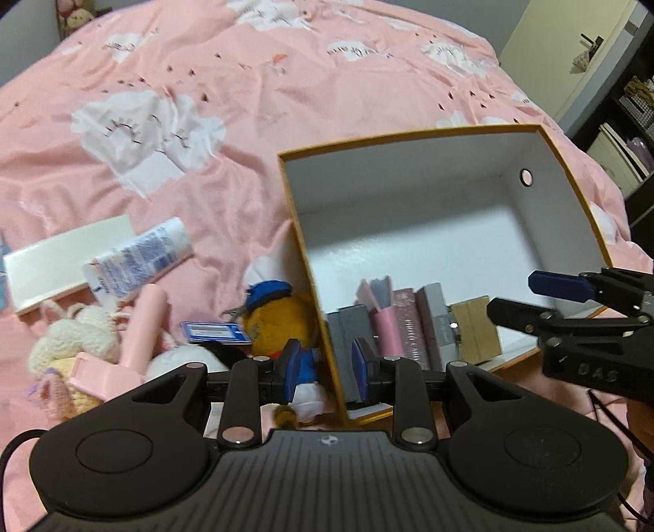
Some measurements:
[request] How far is the spot at x=435, y=352 from me, looking through this camera? (in millimeters) A rough figure will do.
[reply] 233
[request] Is the separation between the spot at x=147, y=262 and the camera under 400 mm?
[reply] Yes.
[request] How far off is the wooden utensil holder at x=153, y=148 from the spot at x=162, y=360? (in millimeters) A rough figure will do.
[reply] No wooden utensil holder visible.
[request] Find the pink bedspread. Give the pixel, then the depth in millimeters.
[reply] x=229, y=135, 358 mm
